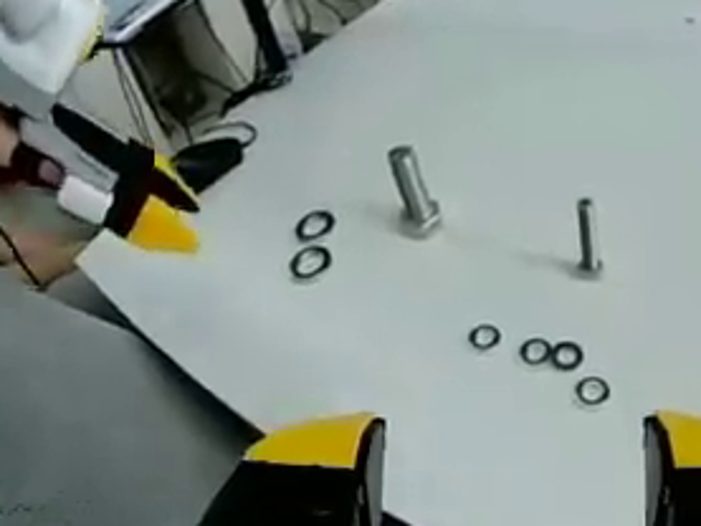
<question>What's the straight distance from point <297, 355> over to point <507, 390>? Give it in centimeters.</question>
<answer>14.4 centimeters</answer>
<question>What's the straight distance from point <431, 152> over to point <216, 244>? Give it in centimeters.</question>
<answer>21.4 centimeters</answer>
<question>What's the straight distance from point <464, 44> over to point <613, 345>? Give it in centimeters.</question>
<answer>45.3 centimeters</answer>
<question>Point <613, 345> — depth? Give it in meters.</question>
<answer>0.277 meters</answer>
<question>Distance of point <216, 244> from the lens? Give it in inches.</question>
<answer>18.9 inches</answer>
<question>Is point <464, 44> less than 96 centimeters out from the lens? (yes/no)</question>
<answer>yes</answer>
